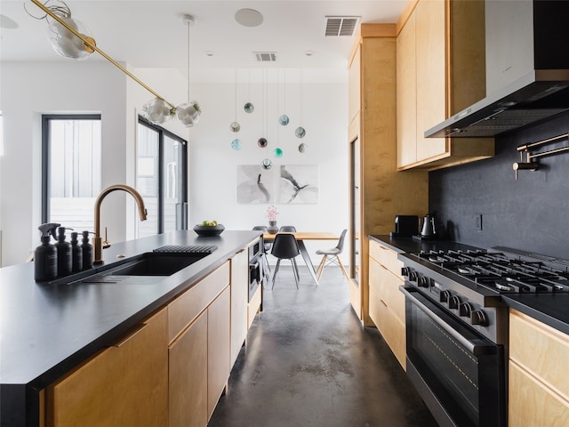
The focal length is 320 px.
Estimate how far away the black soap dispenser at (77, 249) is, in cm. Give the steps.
Opposite edges: (75, 231), (77, 272)
Actual size ≈ 16.3 cm
Size in pixels = √((77 − 75)² + (272 − 231)²) = 41 px
Distance = focal length × actual size / size in pixels = 320 × 16.3 / 41 = 127.2 cm
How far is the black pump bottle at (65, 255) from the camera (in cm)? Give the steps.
Opposite edges: (62, 226), (65, 276)
Actual size ≈ 18.9 cm
Size in pixels = √((65 − 62)² + (276 − 226)²) = 50 px
Distance = focal length × actual size / size in pixels = 320 × 18.9 / 50 = 121.0 cm
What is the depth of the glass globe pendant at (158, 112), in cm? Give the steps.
Opposite edges: (142, 110), (171, 110)
Actual size ≈ 23.9 cm
Size in pixels = 171 − 142 = 29 px
Distance = focal length × actual size / size in pixels = 320 × 23.9 / 29 = 263.7 cm
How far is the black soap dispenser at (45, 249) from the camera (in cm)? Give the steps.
Opposite edges: (47, 223), (44, 281)
Actual size ≈ 21.1 cm
Size in pixels = √((47 − 44)² + (281 − 223)²) = 58 px
Distance = focal length × actual size / size in pixels = 320 × 21.1 / 58 = 116.4 cm
